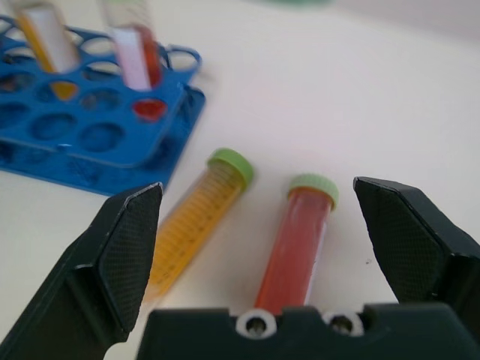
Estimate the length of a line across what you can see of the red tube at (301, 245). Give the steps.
Physical span ≈ 2.6 cm
Edge pixels: (275, 238), (318, 251)
Apparent span = √((318 - 275)² + (251 - 238)²) = 45 px
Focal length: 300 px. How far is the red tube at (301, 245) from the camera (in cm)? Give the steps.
Distance from the camera = focal length · physical span / apparent span = 300 · 2.6 / 45 = 17.3 cm
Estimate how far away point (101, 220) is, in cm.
7.0
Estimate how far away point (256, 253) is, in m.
0.190
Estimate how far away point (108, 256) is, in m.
0.064
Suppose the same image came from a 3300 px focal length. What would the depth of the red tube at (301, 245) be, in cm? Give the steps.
Distance from the camera = focal length · physical span / apparent span = 3300 · 2.6 / 45 = 190.7 cm
